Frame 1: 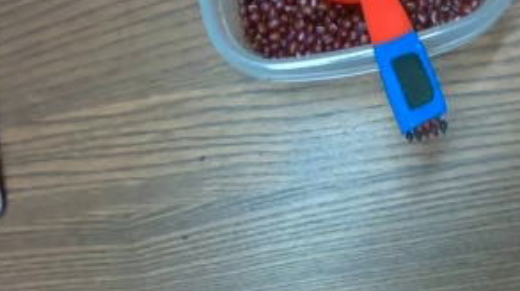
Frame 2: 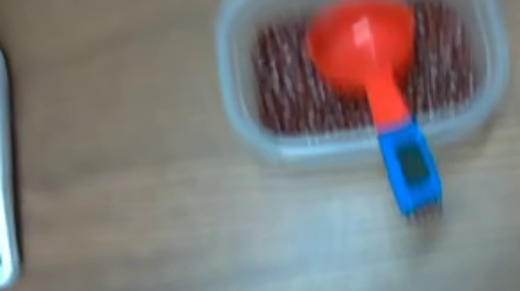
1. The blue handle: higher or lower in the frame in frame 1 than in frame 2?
higher
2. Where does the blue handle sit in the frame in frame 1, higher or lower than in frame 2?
higher
